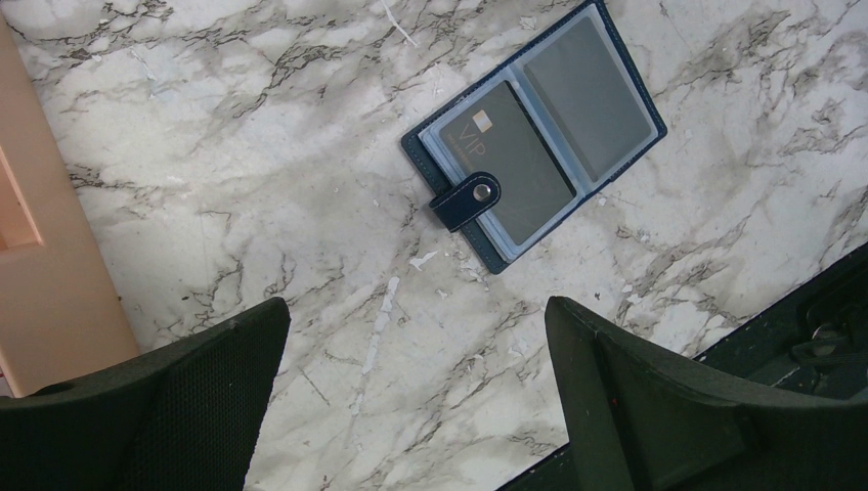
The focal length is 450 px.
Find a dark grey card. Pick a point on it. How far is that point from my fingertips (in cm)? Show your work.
Where the fingertips would meet: pixel (416, 306), depth ≈ 14.9 cm
Dark grey card: pixel (492, 138), depth ≈ 26.1 cm
Ahead = object depth - fingertip depth = 26.1 - 14.9 = 11.2 cm
Right of the fingertips ≈ 3.9 cm
Down from the fingertips ≈ -8.5 cm
Total distance = sqrt(ahead^2 + right^2 + down^2) = sqrt(11.2^2 + 3.9^2 + (-8.5)^2) = 14.6 cm
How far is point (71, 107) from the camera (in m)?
0.212
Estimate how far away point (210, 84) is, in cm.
22.7
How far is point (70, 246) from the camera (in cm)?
20.1
